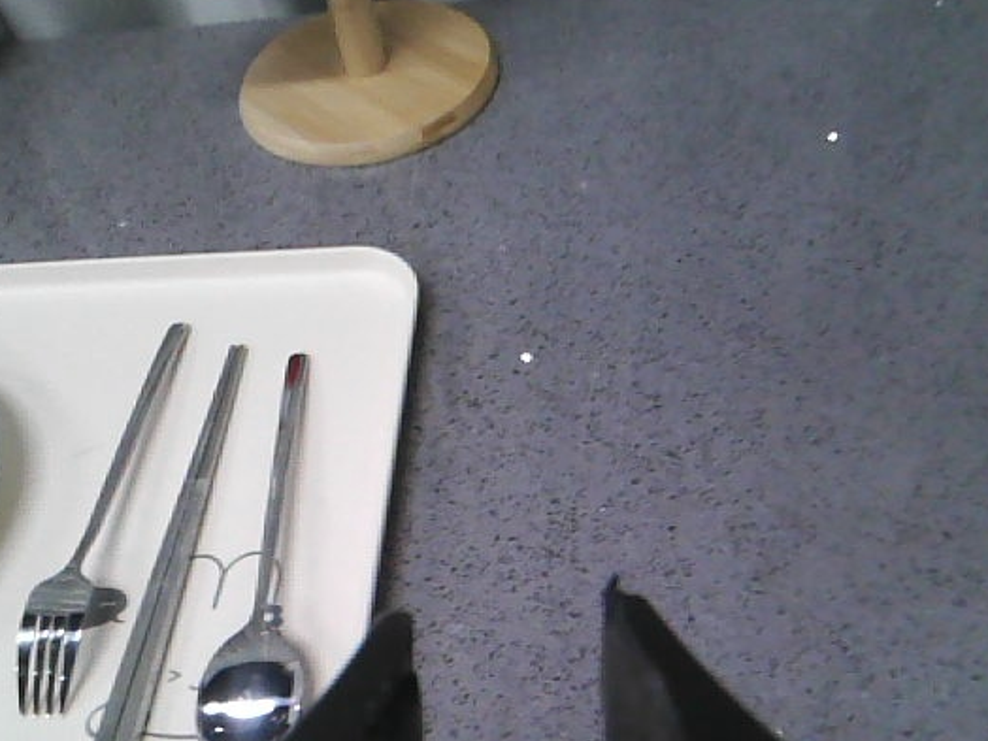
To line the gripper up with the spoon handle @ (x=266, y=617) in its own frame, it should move 87 mm to the left and 116 mm down.
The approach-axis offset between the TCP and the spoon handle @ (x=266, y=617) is 193 mm.
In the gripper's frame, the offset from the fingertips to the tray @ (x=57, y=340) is 210 mm to the left, 49 mm down and 324 mm forward.
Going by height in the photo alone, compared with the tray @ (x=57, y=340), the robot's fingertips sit lower.
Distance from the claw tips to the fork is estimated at 272 mm.
